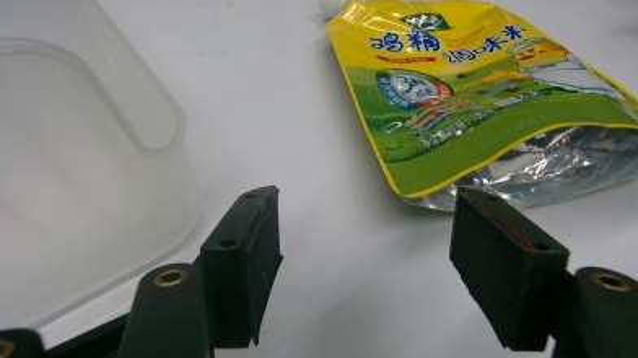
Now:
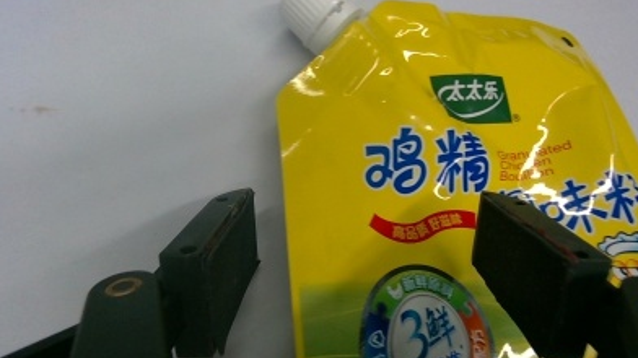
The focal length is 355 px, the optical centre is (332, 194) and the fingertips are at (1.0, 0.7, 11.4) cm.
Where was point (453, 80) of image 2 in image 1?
[412, 16]
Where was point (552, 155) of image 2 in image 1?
[475, 34]
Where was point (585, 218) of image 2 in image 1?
[497, 46]
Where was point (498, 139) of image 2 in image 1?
[444, 34]
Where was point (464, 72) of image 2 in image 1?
[418, 13]
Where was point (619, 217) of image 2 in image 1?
[514, 38]
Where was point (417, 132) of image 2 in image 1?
[395, 33]
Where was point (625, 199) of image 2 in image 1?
[516, 31]
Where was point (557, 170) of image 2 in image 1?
[479, 37]
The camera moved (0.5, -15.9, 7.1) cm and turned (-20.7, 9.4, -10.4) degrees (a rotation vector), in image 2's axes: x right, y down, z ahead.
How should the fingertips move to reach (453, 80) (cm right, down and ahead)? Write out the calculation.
In image 1: (412, 16)
Lens distortion: small
With the camera's turn undone = (412, 16) rotated by (20.7, -9.4, 10.4) degrees = (419, -159)
Parallax in y = -159 − 80 = -239 px
Pixels from centre = -159 − 194 = -353 px
Depth = (focal length × move down − pixels from centre × move ahead) ÷ parallax = (355 × (-15.9) − (-353) × 7.1) ÷ (-239) = (-5644.5 − (-2506.3)) ÷ (-239) = -3138.2 ÷ (-239) = 13.1 cm
Right of the camera = (x − centre x) × depth ÷ focal length = (453 − 332) × 13.1 ÷ 355 = 4.5 cm
Down from the camera = (y − centre y) × depth ÷ focal length = (80 − 194) × 13.1 ÷ 355 = -4.2 cm
Offset = (right, down, depth) − fingertips = (4.5, -4.2, 13.1) − (1.0, 0.7, 11.4) = (3.5, -4.9, 1.7) cm
Would closing now pinch that exact spot? no
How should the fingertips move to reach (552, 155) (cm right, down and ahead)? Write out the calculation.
In image 1: (475, 34)
Lens distortion: small
With the camera's turn undone = (475, 34) rotated by (20.7, -9.4, 10.4) degrees = (481, -107)
Parallax in y = -107 − 155 = -262 px
Pixels from centre = -107 − 194 = -301 px
Depth = (focal length × move down − pixels from centre × move ahead) ÷ parallax = (355 × (-15.9) − (-301) × 7.1) ÷ (-262) = (-5644.5 − (-2137.1)) ÷ (-262) = -3507.4 ÷ (-262) = 13.4 cm
Right of the camera = (x − centre x) × depth ÷ focal length = (552 − 332) × 13.4 ÷ 355 = 8.3 cm
Down from the camera = (y − centre y) × depth ÷ focal length = (155 − 194) × 13.4 ÷ 355 = -1.5 cm
Offset = (right, down, depth) − fingertips = (8.3, -1.5, 13.4) − (1.0, 0.7, 11.4) = (7.3, -2.2, 2.0) cm
Would closing now pinch that exact spot? no
